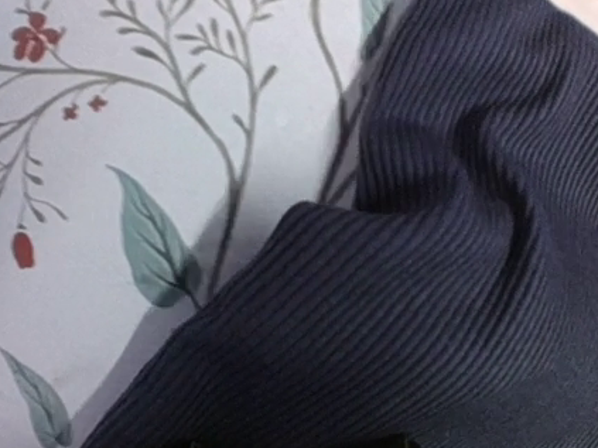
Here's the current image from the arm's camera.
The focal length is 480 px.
Checking: how far is point (x=446, y=158) from my camera right now?
=> 96 millimetres
Find the distance between point (x=446, y=158) and point (x=183, y=421).
=> 75 millimetres
From where the camera sits, does point (x=355, y=144) lie nearer than point (x=270, y=304)? Write 1 for yes and 0 for no.
=> 0
